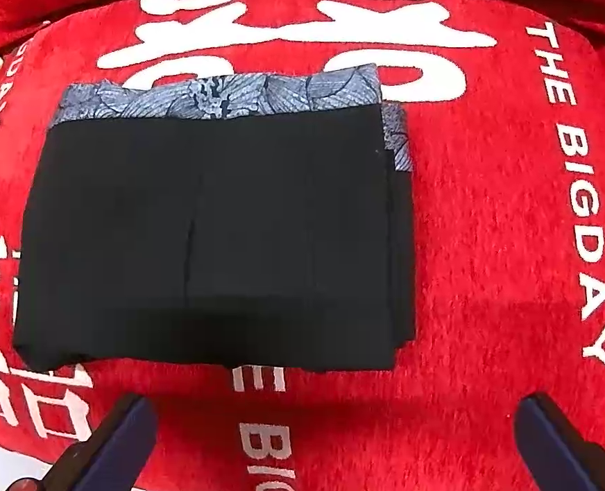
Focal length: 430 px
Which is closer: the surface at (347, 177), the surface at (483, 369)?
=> The surface at (347, 177).
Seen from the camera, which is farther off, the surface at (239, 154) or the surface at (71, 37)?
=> The surface at (71, 37).
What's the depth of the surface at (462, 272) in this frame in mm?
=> Estimated at 298 millimeters.
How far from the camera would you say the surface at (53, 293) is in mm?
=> Roughly 240 millimeters from the viewpoint.
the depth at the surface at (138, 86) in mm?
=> Somewhere near 363 millimeters.
